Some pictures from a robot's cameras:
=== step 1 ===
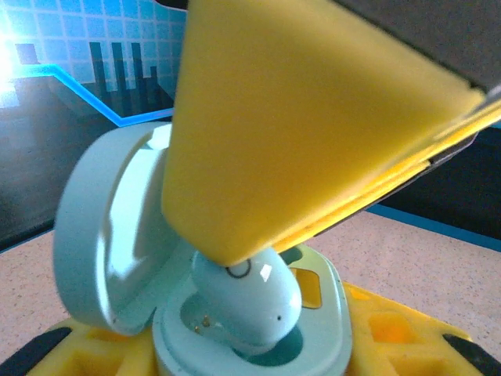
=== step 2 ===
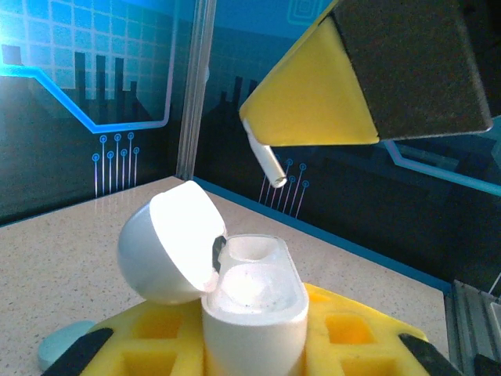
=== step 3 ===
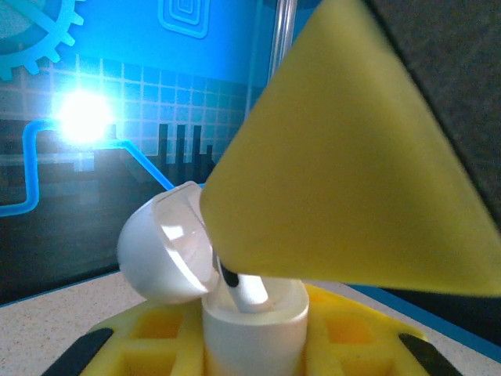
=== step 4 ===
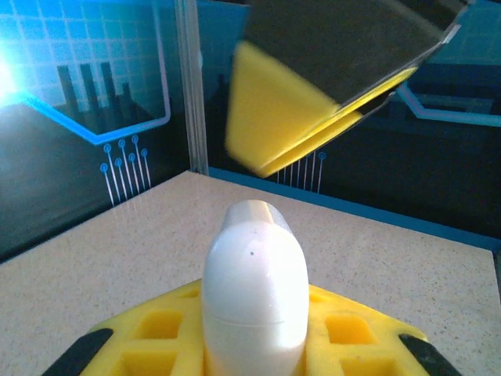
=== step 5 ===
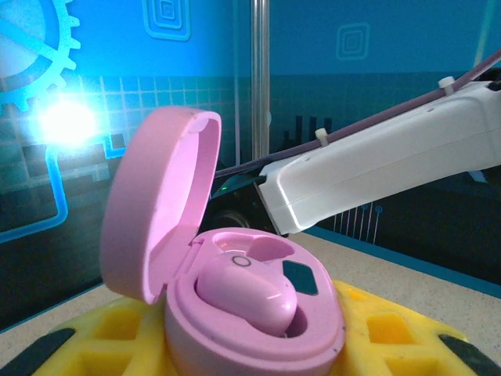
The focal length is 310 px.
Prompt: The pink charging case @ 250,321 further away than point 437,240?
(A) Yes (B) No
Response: (B)

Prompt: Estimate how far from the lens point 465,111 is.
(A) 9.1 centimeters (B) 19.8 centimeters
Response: (B)

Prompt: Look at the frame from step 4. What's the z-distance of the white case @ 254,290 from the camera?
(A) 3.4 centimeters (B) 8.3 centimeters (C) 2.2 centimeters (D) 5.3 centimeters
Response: (D)

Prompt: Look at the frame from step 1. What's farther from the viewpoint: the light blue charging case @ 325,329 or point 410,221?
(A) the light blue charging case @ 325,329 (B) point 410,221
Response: (B)

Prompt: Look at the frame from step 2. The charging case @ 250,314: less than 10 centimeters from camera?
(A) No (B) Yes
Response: (B)

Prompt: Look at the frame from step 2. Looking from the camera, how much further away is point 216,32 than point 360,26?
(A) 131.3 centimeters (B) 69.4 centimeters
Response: (B)

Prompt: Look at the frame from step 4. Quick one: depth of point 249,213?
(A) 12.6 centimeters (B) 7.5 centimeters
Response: (B)

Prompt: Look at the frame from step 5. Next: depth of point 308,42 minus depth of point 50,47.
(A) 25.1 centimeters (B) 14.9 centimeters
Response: (A)

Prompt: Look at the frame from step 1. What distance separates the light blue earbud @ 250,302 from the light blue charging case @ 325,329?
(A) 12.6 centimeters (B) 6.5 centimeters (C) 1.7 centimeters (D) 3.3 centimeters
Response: (C)

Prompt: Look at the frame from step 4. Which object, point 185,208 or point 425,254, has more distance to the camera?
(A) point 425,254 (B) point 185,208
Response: (B)

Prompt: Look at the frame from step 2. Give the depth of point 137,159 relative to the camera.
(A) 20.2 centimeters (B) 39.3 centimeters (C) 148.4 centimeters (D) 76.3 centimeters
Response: (D)

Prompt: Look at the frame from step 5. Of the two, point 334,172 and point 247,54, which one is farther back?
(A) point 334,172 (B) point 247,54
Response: (B)

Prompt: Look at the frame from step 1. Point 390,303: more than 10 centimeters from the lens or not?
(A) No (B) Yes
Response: (A)

